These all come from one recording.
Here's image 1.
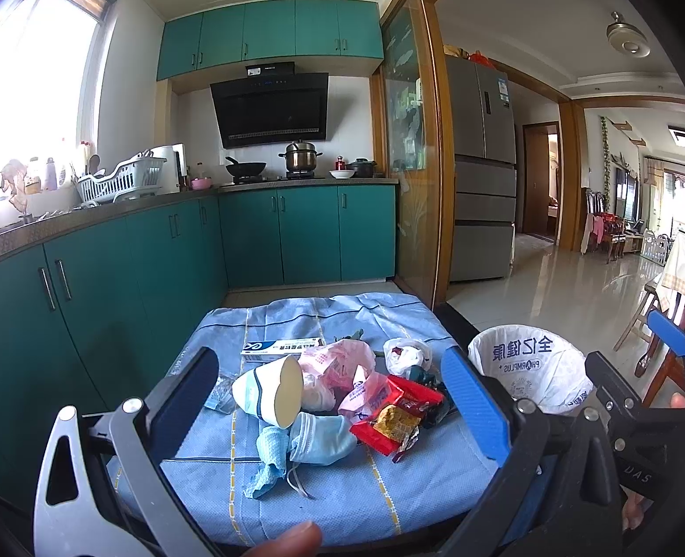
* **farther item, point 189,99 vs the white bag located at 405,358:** Point 189,99
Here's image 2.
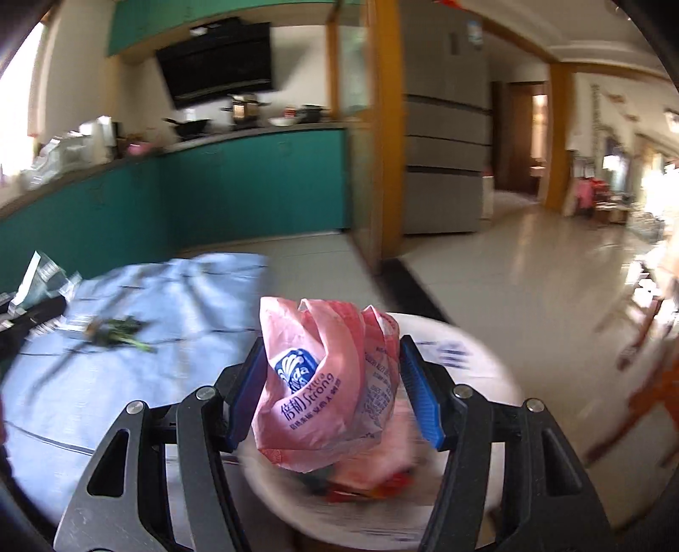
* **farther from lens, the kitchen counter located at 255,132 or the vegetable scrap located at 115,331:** The kitchen counter
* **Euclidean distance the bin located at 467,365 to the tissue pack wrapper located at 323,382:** 26 cm
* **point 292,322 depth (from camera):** 11 cm
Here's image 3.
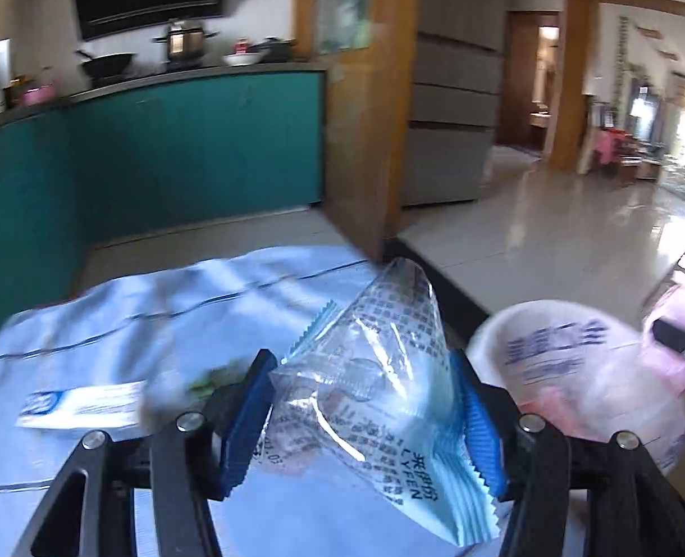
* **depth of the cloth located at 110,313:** 32 cm
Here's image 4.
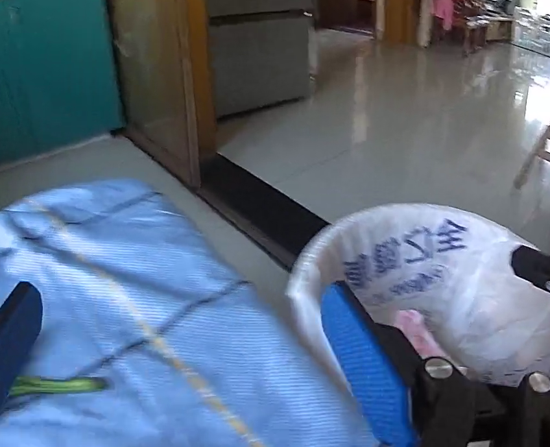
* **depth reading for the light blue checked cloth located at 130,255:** 31 cm
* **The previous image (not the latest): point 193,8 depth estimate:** 135 cm
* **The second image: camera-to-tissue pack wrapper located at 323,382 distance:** 9 cm
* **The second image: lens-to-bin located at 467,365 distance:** 28 cm
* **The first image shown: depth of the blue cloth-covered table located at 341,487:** 22 cm
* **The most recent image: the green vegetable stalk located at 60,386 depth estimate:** 20 cm
